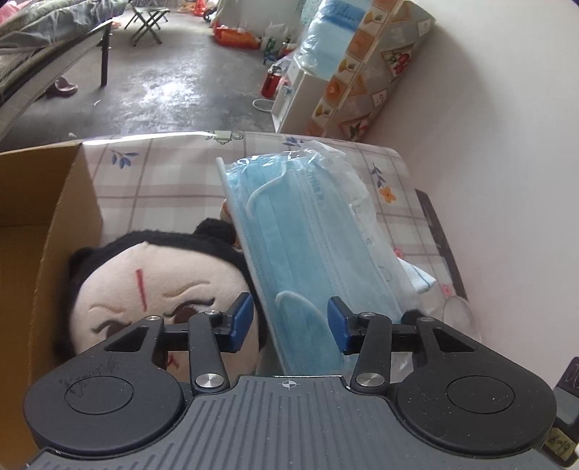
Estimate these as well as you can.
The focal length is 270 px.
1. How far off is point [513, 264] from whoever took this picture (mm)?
The depth is 412mm.
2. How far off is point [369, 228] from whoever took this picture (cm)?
The depth is 19.0cm.
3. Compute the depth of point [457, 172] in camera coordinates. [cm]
It's 56.0cm away.
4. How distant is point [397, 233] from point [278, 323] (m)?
Roughly 0.302m in a straight line.
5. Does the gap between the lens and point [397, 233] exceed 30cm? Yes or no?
yes
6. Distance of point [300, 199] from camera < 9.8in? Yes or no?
yes
